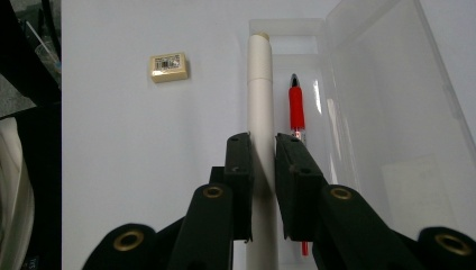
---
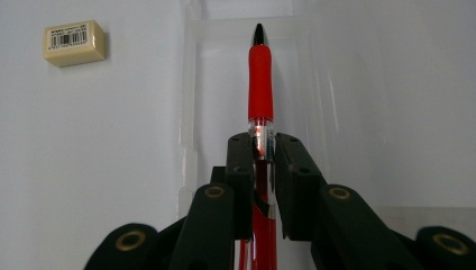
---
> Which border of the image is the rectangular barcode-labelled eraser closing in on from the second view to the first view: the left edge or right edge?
right edge
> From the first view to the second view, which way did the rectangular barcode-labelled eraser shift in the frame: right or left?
left
